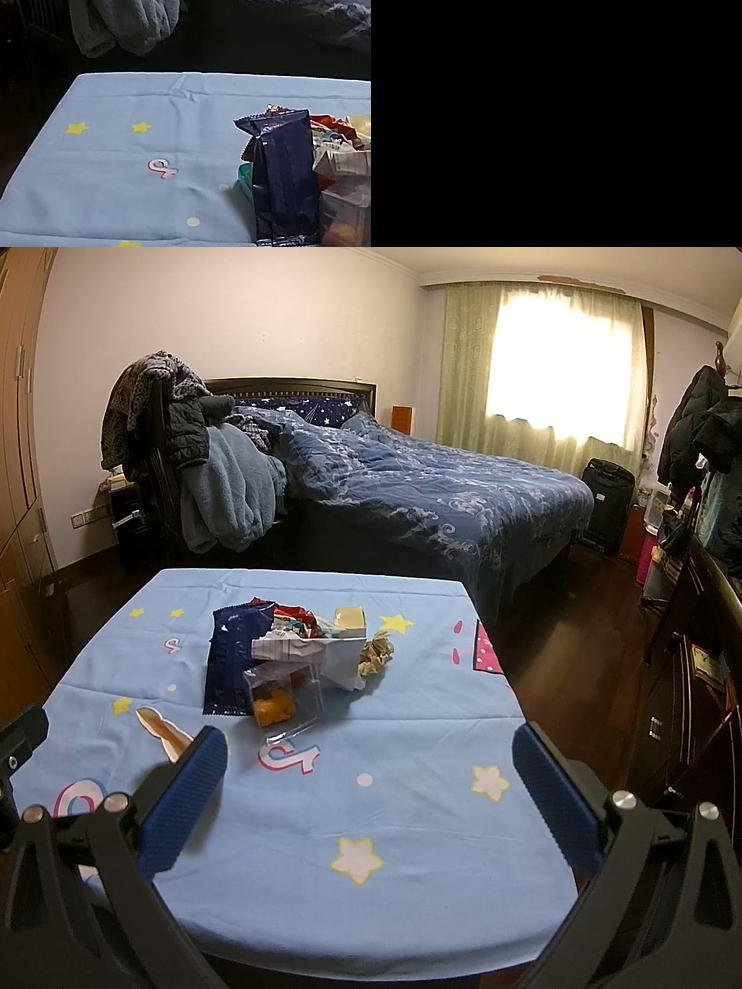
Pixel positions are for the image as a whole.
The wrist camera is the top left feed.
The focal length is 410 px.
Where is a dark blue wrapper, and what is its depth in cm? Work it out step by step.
Pixel: (284, 179)
Edge pixels: (251, 183), (314, 173)
Size in pixels = sqrt((314 - 251)^2 + (183 - 173)^2) = 64 px
True size ≈ 5.6 cm
Depth = focal length * true size / size in pixels = 410 * 5.6 / 64 = 35.9 cm
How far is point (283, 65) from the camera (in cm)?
94.6
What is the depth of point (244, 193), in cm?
37.9
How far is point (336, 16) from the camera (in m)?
0.792
